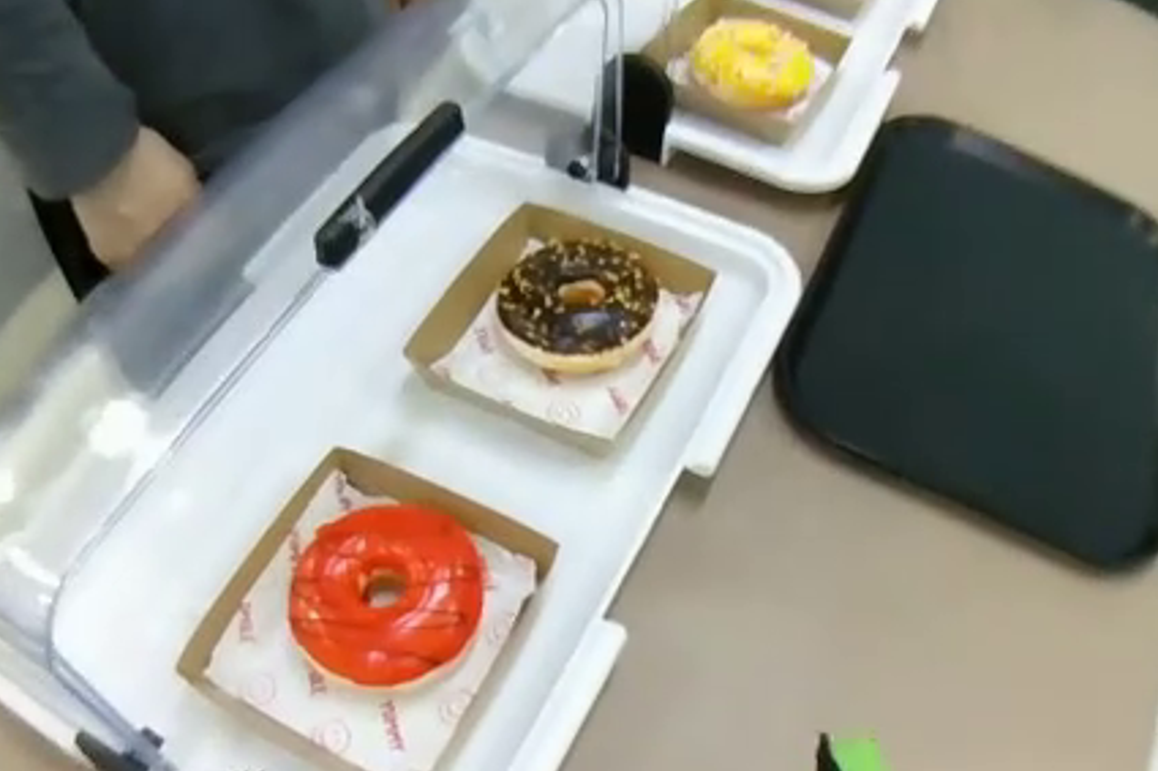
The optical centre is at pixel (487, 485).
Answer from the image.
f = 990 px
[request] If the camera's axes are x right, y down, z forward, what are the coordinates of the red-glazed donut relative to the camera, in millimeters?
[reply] (-48, 45, 476)
